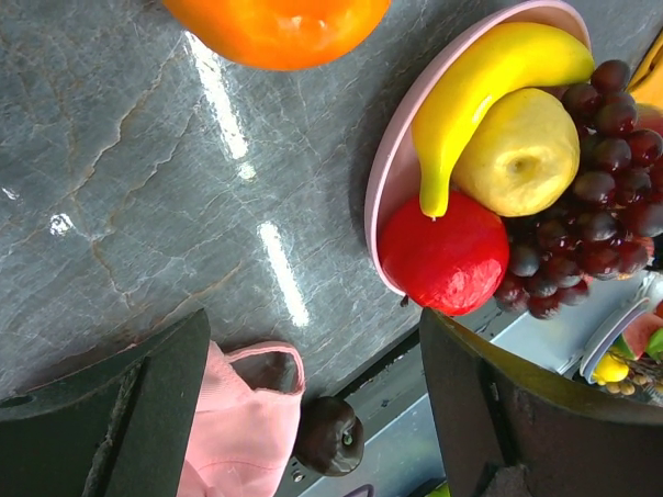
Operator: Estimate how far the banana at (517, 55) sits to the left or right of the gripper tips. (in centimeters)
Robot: 10.3 cm right.
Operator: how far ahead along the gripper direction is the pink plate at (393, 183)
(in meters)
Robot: 0.113 m.
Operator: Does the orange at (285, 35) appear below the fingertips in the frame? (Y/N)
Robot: N.
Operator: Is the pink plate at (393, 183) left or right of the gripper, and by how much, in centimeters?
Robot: 4.5 cm right.
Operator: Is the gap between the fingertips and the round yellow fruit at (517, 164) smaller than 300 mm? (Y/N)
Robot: Y.
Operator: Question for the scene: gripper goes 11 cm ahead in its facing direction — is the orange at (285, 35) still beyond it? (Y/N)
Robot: N.
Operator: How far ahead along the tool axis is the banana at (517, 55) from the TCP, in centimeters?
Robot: 13.9 cm.
